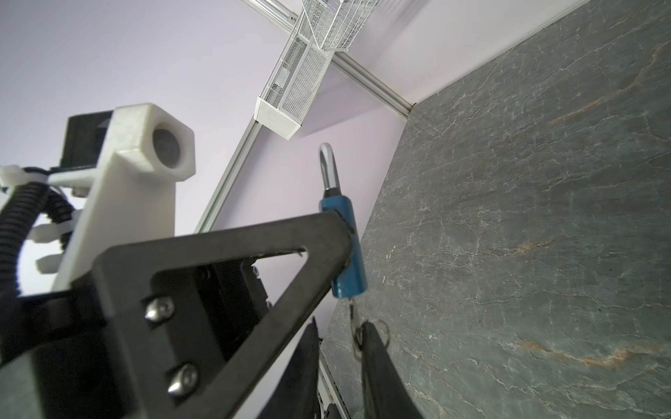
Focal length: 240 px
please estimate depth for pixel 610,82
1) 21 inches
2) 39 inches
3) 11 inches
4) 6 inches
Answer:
3
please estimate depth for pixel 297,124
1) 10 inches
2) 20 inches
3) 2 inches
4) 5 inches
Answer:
2
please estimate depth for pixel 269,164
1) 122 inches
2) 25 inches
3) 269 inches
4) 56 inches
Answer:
2
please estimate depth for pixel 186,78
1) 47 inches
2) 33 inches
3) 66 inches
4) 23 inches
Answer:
4
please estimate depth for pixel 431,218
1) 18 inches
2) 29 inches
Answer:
1
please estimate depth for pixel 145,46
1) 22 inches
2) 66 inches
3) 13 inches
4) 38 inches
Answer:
1
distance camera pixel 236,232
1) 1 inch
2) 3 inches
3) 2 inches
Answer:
2
